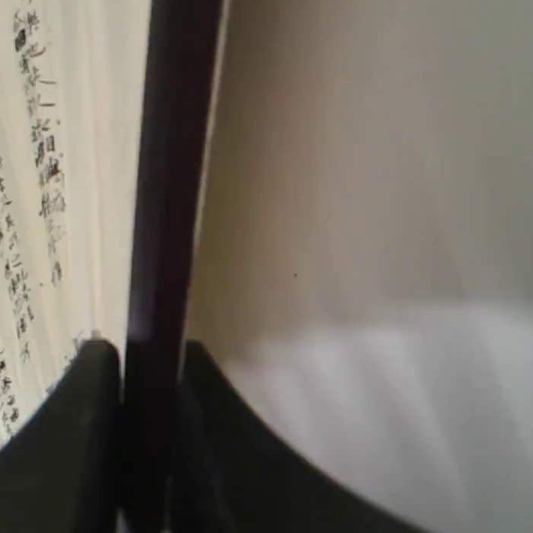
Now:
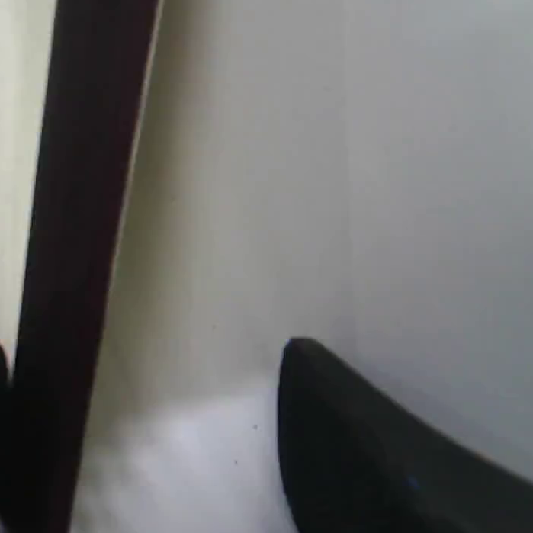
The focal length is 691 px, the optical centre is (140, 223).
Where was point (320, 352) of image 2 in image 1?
on the gripper
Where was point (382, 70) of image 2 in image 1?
out of view
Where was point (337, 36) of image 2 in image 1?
out of view
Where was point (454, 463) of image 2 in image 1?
on the gripper
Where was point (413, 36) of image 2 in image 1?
out of view
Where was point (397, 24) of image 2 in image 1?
out of view
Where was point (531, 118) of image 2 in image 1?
out of view
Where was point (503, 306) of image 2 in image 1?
out of view
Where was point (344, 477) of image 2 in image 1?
on the gripper
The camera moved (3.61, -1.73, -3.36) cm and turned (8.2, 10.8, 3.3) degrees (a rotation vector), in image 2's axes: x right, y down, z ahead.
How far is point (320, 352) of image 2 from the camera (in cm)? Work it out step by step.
Same point in image 1: it moves with the camera, so can't triangulate
Depth by eye ≈ 10.9 cm
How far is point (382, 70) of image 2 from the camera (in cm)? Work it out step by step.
Same point in image 1: out of view, so can't triangulate
Depth by eye ≈ 10.3 cm
